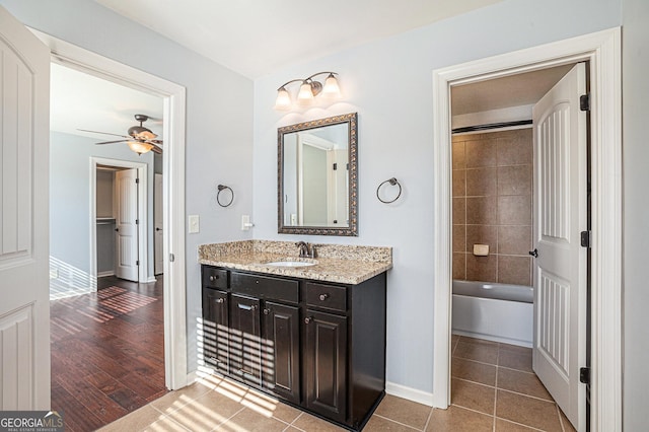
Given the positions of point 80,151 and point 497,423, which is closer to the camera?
point 497,423

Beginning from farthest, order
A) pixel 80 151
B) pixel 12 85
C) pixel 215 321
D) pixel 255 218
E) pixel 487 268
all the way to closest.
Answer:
1. pixel 80 151
2. pixel 487 268
3. pixel 255 218
4. pixel 215 321
5. pixel 12 85

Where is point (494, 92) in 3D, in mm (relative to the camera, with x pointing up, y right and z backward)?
(1149, 1584, -2885)

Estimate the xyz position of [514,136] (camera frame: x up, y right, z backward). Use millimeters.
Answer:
(886, 2116, -3441)

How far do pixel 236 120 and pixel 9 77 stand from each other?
149cm

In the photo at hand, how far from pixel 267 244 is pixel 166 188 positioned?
2.95ft

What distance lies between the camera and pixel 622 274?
1.48 metres

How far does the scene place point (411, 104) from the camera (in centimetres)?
200

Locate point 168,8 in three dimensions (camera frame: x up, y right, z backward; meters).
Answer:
(1.19, -0.89, -1.78)

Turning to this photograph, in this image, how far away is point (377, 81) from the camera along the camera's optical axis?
212 centimetres

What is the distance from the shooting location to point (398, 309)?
205 cm

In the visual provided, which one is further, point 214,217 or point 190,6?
point 214,217

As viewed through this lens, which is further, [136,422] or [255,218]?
[255,218]

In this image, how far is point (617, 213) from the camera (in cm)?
149

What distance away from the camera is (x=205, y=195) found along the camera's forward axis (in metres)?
2.33

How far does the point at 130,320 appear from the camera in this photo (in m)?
3.40

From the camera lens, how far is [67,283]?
4.50 metres

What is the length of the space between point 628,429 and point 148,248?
5929 millimetres

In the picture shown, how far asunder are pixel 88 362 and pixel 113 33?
242 centimetres

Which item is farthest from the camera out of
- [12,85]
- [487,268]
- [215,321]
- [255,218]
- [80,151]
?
[80,151]

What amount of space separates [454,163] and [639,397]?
115 inches

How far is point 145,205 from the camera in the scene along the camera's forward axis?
5289mm

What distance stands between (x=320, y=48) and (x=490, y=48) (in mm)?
1101
